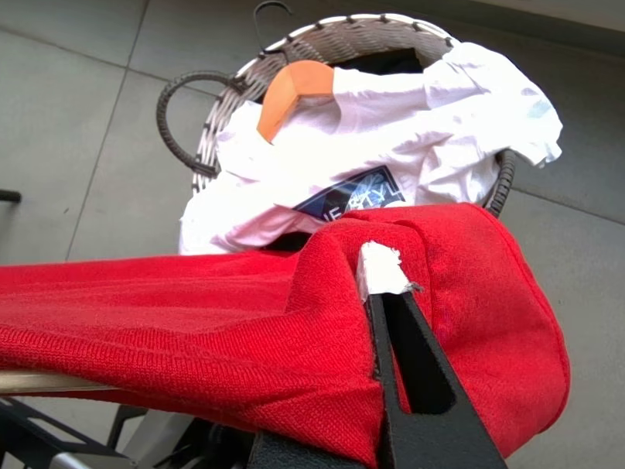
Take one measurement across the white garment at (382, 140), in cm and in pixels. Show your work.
Actual size ≈ 39.2 cm
Edges: (219, 173), (552, 106)
Size in pixels = sqrt((552 - 219)^2 + (173 - 106)^2) = 340 px
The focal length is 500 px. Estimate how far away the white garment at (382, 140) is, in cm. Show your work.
Distance = focal length * actual size / size in pixels = 500 * 39.2 / 340 = 57.6 cm
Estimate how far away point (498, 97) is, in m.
0.497
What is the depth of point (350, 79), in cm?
57.5
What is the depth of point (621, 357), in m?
0.778
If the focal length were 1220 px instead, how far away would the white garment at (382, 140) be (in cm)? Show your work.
Distance = focal length * actual size / size in pixels = 1220 * 39.2 / 340 = 140.7 cm
